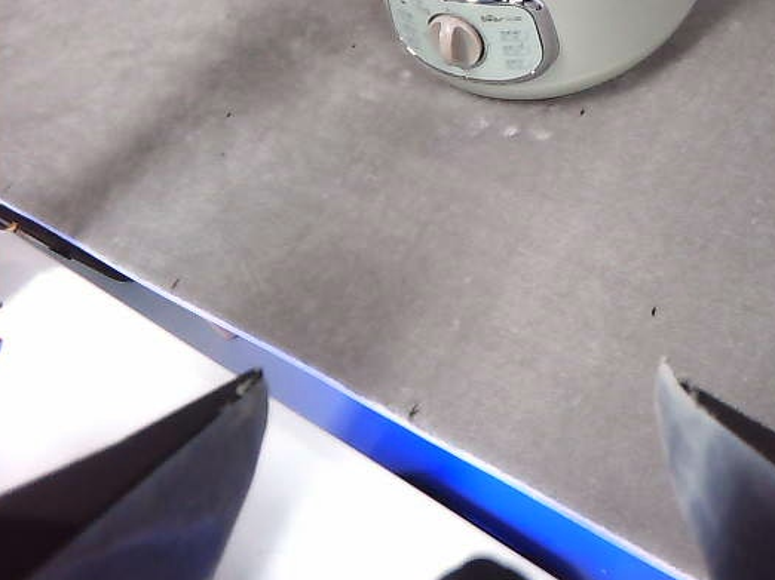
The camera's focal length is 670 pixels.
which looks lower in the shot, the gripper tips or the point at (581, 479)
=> The point at (581, 479)
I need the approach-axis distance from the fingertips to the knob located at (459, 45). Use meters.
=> 0.337
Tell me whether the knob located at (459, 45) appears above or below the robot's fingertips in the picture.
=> Above
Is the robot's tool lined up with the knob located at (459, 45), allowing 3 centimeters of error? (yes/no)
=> No
